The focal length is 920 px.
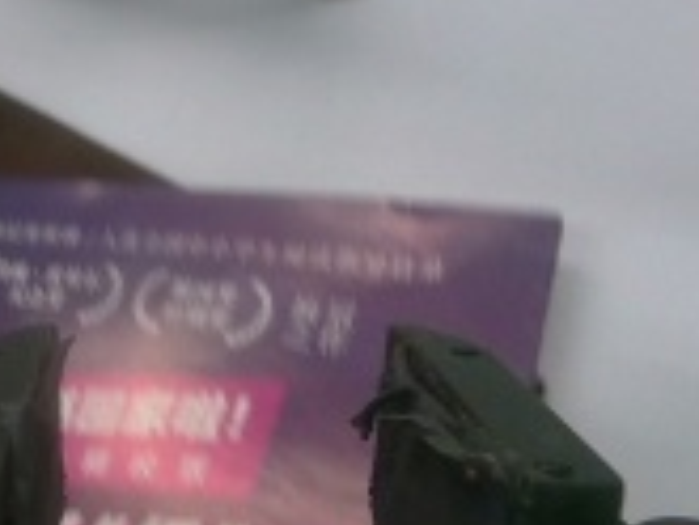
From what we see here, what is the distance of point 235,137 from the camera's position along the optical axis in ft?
0.73

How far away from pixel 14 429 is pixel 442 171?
142 mm

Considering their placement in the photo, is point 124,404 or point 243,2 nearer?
point 124,404

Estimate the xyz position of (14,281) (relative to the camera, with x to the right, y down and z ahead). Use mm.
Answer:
(-74, 4, 195)

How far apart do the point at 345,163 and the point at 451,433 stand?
0.438ft

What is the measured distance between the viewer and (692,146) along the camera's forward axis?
7.82 inches

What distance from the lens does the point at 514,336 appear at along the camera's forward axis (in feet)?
0.55

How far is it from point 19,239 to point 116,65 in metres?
0.07

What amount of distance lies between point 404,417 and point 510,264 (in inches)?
3.60

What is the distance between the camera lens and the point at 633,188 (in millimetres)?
195

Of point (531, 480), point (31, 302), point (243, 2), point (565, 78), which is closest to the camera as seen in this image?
point (531, 480)

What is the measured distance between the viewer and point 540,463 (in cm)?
7.5

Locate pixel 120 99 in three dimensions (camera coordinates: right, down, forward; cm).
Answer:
(-6.0, -4.3, 24.0)

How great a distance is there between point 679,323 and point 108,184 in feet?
0.39

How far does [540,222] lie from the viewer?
0.592 feet

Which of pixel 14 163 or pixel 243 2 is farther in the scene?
pixel 243 2

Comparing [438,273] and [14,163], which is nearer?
[438,273]

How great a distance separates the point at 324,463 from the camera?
0.523ft

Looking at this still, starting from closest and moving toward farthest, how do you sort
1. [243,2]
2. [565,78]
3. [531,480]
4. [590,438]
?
[531,480] < [590,438] < [565,78] < [243,2]

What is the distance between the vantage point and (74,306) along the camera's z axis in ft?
0.62

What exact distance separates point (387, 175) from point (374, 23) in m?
0.05

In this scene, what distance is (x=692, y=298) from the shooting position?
0.586 ft

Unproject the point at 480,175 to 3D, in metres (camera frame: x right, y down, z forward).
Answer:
(0.025, -0.018, 0.203)
